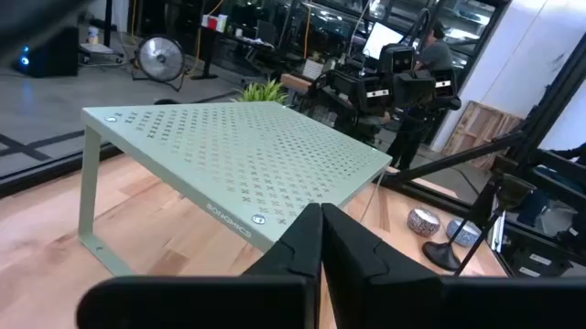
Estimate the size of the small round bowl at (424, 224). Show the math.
Physical size: about 6.6 cm
Edges: (408, 217), (439, 227)
Size in the image = sqrt((439 - 408)^2 + (227 - 217)^2) = 33 px
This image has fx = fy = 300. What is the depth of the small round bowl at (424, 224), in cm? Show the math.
Distance = focal length * physical size / size in the image = 300 * 6.6 / 33 = 60.0 cm
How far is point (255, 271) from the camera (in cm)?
6.1
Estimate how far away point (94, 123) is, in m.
0.255
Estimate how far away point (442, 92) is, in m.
0.586
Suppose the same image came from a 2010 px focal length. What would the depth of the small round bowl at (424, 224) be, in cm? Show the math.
Distance = focal length * physical size / size in the image = 2010 * 6.6 / 33 = 402.0 cm
